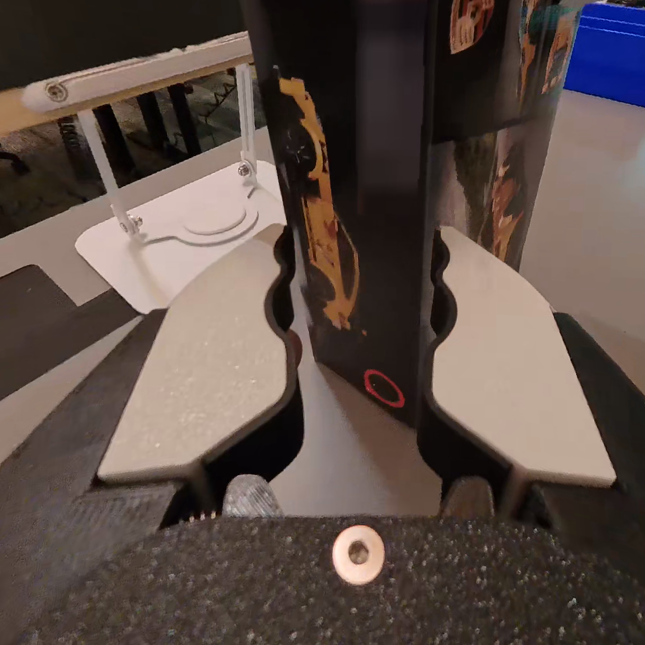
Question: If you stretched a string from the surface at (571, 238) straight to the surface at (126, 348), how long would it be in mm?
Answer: I'd say 423mm.

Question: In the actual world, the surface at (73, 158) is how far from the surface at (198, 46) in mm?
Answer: They're about 2079mm apart.

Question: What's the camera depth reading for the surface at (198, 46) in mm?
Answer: 304mm or so.

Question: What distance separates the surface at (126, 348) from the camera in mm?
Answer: Approximately 87mm.

